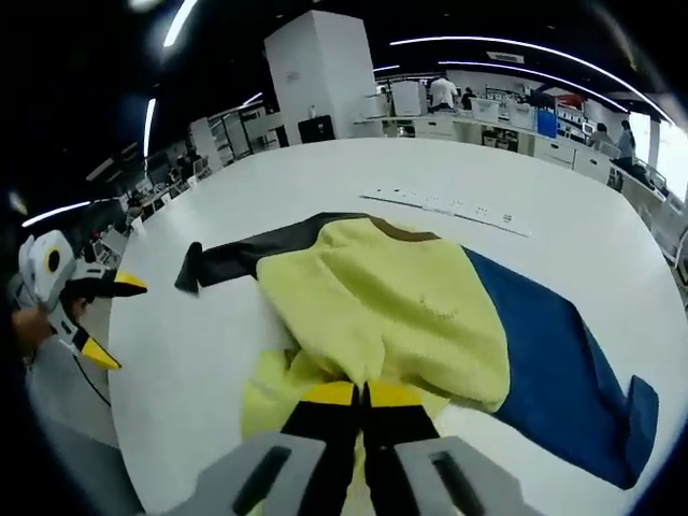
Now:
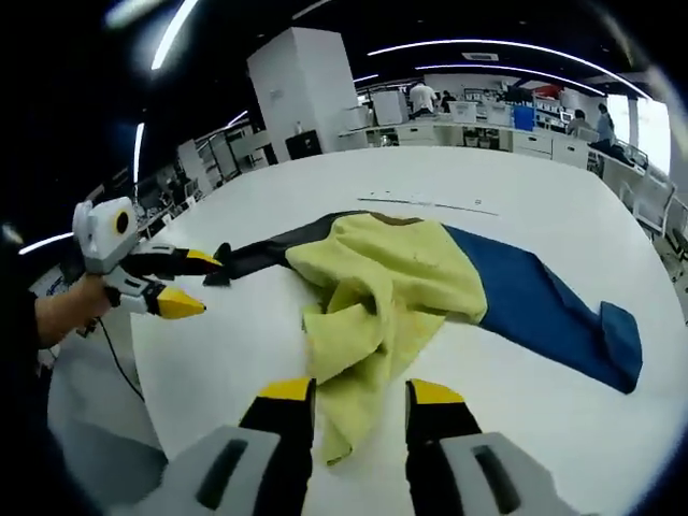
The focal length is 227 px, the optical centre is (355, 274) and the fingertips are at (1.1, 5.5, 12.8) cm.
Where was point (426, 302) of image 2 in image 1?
[426, 377]
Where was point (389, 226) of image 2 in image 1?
[393, 241]
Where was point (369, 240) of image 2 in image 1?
[362, 262]
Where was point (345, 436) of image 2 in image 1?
out of view
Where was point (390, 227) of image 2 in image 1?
[395, 243]
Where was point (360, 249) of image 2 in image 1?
[347, 277]
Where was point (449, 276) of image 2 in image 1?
[465, 336]
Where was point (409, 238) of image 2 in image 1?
[417, 264]
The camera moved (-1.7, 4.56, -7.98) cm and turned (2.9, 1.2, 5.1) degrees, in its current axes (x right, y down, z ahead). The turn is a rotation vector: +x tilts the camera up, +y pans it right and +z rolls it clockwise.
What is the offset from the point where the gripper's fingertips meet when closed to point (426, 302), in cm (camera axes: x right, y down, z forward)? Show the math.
In image 1: (426, 377)
Lens distortion: too large to triangulate
Depth ~ 21.5 cm
Right of the camera ~ 7.0 cm
Down from the camera ~ 2.8 cm
From the fingertips = (right, down, depth) - fingertips = (7.0, 2.8, 21.5) - (1.1, 5.5, 12.8) = (5.9, -2.7, 8.7) cm
Would the fingertips close on that exact spot? no
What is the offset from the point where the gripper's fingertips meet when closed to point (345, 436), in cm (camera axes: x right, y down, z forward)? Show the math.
In image 1: out of view, so can't triangulate
Depth ~ 13.5 cm
Right of the camera ~ -0.7 cm
Down from the camera ~ 11.8 cm
From the fingertips = (right, down, depth) - fingertips = (-0.7, 11.8, 13.5) - (1.1, 5.5, 12.8) = (-1.8, 6.3, 0.7) cm
Would the fingertips close on that exact spot? no
